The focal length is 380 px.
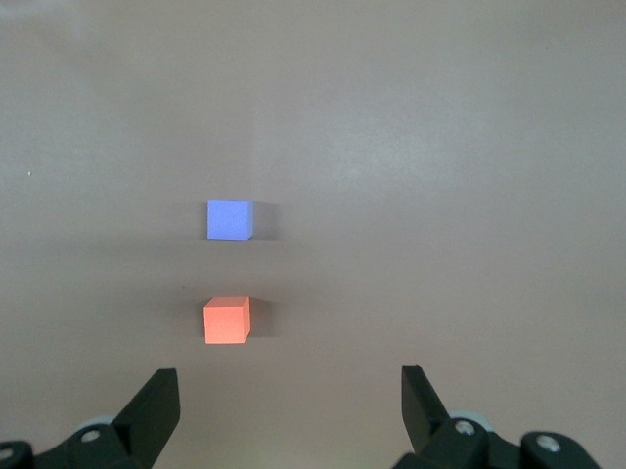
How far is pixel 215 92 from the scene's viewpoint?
61.1 centimetres

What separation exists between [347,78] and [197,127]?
25.7cm

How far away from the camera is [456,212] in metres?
0.634

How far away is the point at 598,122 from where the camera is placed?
2.010 ft

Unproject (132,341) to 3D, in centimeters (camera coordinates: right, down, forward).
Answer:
(-32.4, 18.7, 66.7)

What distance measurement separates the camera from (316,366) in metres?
0.671

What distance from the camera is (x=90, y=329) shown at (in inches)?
26.17

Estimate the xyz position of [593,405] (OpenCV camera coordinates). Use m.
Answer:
(0.501, 0.307, 0.677)

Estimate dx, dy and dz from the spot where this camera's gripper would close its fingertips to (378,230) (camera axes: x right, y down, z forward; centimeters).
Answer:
(11.6, -7.0, 47.4)

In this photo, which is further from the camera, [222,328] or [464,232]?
[464,232]

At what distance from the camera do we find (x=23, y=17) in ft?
1.962

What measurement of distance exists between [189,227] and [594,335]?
73.0 cm

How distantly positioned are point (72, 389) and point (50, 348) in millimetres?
85

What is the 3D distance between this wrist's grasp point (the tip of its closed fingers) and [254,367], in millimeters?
546

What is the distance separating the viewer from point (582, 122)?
61.3 cm

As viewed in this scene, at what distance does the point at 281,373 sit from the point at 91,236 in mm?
405

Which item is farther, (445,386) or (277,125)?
(445,386)

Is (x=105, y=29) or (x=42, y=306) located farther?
(x=42, y=306)

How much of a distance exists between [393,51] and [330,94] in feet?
0.398

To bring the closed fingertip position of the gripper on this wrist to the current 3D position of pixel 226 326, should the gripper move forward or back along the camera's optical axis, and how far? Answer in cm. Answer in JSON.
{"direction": "forward", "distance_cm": 43.4}

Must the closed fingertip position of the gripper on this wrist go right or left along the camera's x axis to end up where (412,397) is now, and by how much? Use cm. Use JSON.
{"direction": "right", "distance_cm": 4.6}

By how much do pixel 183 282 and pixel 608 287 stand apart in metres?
0.736

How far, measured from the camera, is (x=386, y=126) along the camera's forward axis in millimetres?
616

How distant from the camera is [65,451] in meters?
0.100

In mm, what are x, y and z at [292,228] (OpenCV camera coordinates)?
(-38, -13, 639)
